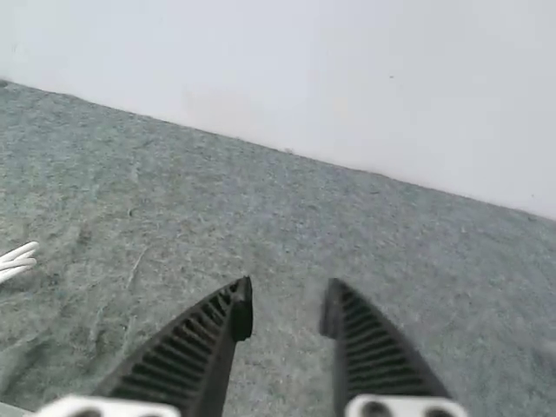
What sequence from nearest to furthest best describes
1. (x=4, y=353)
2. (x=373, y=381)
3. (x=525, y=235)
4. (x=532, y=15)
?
(x=373, y=381), (x=4, y=353), (x=532, y=15), (x=525, y=235)

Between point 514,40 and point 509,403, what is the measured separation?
1.060ft

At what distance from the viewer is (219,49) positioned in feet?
1.46

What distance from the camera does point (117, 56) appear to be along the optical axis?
473 mm

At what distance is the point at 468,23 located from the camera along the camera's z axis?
37.2 cm

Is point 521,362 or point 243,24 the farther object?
point 243,24

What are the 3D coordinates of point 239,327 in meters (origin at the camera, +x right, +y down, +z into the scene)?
(-0.014, 0.035, 0.116)

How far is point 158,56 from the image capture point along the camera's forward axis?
1.524 ft

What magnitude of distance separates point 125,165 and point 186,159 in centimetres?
6.5

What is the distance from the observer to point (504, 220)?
0.46 metres

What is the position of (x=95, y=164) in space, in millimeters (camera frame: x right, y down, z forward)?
(-203, -47, 418)

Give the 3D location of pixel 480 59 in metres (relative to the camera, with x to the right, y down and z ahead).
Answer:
(0.193, -0.148, 0.390)

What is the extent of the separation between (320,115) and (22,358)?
14.45 inches

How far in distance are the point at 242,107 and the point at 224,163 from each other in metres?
0.08

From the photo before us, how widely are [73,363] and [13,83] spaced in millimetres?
401

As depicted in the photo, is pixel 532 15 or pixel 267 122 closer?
pixel 532 15

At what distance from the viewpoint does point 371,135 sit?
465 millimetres

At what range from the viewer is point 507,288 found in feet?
1.28

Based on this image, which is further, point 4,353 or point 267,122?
point 267,122

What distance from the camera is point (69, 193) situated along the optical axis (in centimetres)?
38.5

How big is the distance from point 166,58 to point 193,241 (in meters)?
0.23

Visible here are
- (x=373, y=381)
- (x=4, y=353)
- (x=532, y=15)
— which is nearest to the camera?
(x=373, y=381)

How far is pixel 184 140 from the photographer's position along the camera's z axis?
1.546 feet
